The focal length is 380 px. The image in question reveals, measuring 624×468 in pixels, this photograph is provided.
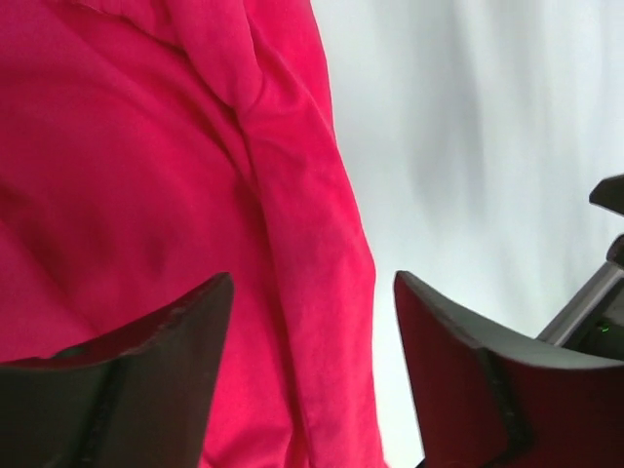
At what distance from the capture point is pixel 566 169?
33.9 cm

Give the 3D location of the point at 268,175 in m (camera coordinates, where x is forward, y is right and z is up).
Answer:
(0.160, -0.020, 0.026)

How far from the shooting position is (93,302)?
14.0cm

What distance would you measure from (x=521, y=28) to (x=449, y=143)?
0.350ft

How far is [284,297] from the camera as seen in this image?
177 millimetres

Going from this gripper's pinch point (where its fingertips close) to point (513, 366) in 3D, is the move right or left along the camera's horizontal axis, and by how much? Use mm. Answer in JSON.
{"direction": "right", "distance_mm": 35}

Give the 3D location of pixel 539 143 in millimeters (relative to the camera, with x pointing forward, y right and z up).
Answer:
(306, 182, 76)

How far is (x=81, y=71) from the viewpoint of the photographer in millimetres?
122

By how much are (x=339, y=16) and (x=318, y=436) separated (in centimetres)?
21.5

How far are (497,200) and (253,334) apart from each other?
8.30 inches

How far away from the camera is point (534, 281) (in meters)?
0.343

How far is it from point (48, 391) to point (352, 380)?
0.567 feet

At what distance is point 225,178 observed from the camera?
0.526 ft

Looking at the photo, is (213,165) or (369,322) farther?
(369,322)

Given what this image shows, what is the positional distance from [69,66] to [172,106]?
0.033 metres

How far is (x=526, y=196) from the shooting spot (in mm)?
307

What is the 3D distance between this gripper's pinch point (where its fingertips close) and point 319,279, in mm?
36

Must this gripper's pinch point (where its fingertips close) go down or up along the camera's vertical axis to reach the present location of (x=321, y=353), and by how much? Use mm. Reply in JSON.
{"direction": "down", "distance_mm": 41}

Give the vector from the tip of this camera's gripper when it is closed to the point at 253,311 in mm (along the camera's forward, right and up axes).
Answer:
(29, -27, -17)

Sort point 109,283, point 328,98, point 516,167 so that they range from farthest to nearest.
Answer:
point 516,167 > point 328,98 > point 109,283

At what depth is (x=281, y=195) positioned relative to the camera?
0.165 meters

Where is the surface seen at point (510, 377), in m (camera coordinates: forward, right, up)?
(0.064, 0.033, -0.024)

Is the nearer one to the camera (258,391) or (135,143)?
(135,143)

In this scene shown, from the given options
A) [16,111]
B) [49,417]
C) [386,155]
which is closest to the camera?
[49,417]

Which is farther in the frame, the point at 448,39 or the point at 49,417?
the point at 448,39

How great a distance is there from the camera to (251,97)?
0.149 metres
